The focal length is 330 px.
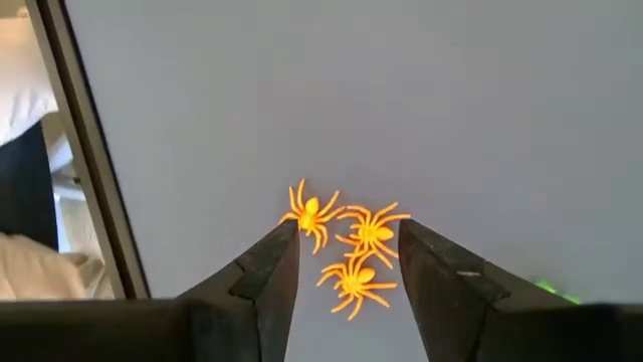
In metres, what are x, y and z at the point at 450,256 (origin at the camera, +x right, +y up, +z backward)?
(0.031, -0.018, -0.077)

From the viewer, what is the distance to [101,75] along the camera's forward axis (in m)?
0.18

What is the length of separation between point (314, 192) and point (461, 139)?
7.5 centimetres

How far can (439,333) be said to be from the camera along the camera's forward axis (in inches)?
3.20

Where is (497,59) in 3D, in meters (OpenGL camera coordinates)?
(0.081, 0.055, -0.148)

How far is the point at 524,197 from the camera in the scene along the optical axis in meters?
0.15

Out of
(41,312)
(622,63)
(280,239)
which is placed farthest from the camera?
(622,63)

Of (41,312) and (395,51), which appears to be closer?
(41,312)

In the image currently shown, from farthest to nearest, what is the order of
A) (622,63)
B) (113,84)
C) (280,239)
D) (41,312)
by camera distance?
(113,84) → (622,63) → (280,239) → (41,312)

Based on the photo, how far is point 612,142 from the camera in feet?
0.47

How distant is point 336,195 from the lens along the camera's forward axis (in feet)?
0.54

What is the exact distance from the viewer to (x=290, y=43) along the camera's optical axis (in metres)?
0.16

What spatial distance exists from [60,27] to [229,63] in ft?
0.33

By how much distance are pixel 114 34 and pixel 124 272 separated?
134mm

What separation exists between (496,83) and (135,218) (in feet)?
0.66

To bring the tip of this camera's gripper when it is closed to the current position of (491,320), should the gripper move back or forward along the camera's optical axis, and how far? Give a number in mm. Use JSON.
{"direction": "back", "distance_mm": 48}

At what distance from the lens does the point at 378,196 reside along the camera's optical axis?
160mm

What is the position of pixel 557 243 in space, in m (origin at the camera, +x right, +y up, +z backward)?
(0.108, -0.029, -0.148)

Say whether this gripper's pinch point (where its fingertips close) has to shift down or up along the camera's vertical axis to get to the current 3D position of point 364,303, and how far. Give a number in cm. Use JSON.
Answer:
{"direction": "down", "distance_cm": 4.3}

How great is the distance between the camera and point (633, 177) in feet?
0.46

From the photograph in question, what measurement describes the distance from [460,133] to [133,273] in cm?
19.0

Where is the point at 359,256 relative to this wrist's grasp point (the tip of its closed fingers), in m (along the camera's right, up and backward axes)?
(0.009, -0.019, -0.052)

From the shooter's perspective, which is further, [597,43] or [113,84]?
[113,84]

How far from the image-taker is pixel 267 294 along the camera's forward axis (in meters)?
0.06

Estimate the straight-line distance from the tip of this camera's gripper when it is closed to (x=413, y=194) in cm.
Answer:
6.0

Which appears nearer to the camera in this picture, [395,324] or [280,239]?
[280,239]

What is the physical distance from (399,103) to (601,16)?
0.09 meters
